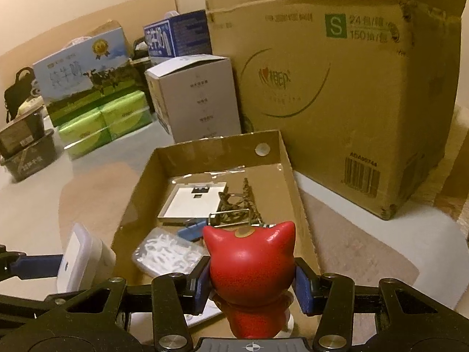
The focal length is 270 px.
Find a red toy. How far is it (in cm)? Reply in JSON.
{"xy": [252, 260], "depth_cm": 11.2}
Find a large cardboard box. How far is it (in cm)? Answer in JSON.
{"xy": [344, 55], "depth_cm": 25.9}
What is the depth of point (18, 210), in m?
0.47
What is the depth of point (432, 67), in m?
0.24
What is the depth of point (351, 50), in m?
0.25
